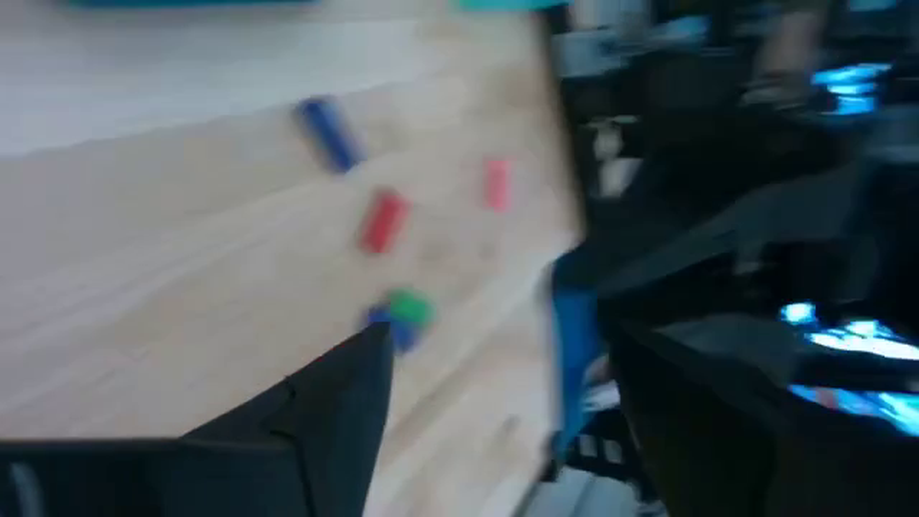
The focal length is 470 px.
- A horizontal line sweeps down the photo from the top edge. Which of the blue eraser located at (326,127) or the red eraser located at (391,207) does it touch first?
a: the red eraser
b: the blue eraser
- b
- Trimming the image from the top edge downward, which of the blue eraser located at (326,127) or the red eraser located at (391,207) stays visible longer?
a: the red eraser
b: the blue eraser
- a
